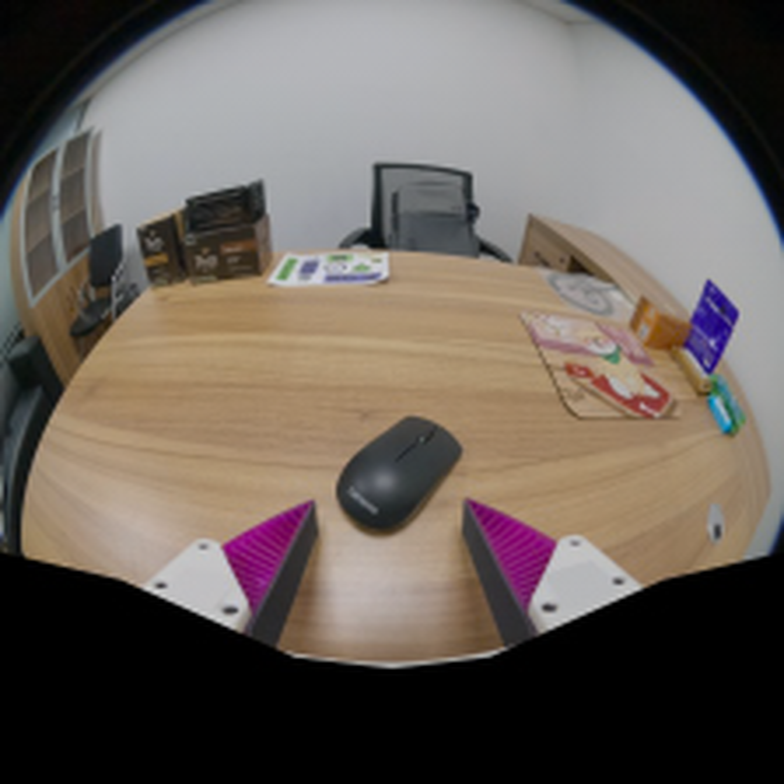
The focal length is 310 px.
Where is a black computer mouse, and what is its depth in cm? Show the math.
Location: (386, 481)
Opposite edges: (370, 446), (422, 498)
Span in the image = √((422 − 370)² + (498 − 446)²) = 74 px
Actual span ≈ 5.2 cm
Distance = focal length × actual span / span in the image = 310 × 5.2 / 74 = 21.8 cm
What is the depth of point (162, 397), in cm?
27.0
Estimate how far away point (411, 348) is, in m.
0.348
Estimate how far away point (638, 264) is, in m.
0.925
